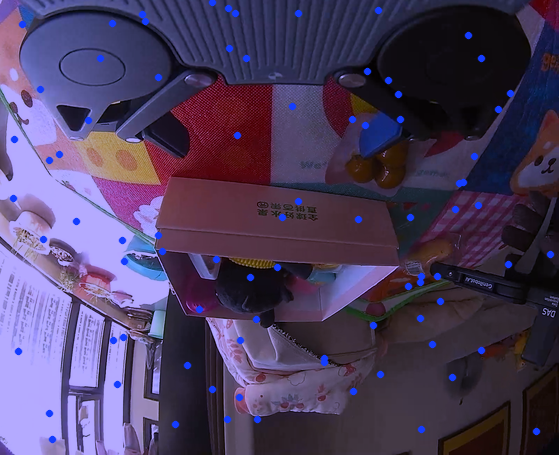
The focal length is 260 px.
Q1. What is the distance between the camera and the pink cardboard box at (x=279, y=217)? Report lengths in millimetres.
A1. 201 mm

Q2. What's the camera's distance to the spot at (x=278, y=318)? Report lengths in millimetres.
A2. 349 mm

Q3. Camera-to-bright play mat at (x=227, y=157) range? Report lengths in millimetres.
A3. 191 mm

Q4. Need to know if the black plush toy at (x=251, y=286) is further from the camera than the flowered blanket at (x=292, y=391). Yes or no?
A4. no

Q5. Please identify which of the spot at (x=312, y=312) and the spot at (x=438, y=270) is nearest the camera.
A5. the spot at (x=438, y=270)

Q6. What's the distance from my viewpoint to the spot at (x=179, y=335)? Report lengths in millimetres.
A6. 923 mm

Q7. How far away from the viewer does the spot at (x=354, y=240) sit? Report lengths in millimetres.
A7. 202 mm

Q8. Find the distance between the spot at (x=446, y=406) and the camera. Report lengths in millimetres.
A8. 959 mm

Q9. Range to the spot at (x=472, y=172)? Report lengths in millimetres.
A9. 202 mm

